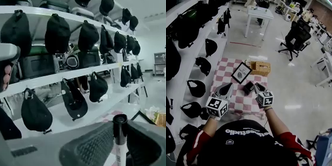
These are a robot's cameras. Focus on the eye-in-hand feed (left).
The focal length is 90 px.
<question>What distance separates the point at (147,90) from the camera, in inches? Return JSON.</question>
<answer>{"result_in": 88.0}</answer>
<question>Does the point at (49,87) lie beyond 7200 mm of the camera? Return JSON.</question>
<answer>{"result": false}</answer>
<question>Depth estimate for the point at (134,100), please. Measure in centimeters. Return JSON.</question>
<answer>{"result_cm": 187.5}</answer>
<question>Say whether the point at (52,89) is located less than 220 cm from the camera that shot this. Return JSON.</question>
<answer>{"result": false}</answer>
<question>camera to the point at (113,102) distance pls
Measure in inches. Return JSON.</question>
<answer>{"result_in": 36.4}</answer>
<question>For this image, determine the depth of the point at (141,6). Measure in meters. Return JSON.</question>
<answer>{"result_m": 1.904}</answer>
